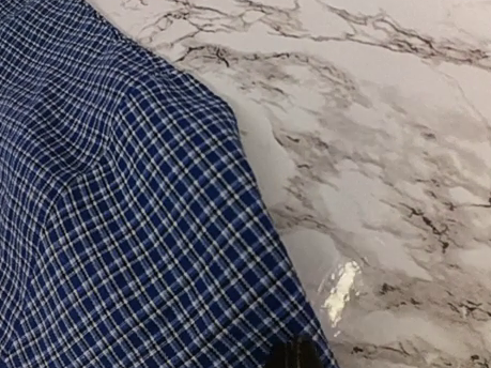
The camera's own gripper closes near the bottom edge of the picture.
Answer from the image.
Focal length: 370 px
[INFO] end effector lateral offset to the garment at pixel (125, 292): left: 2.0 in
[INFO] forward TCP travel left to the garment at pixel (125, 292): 0.7 in
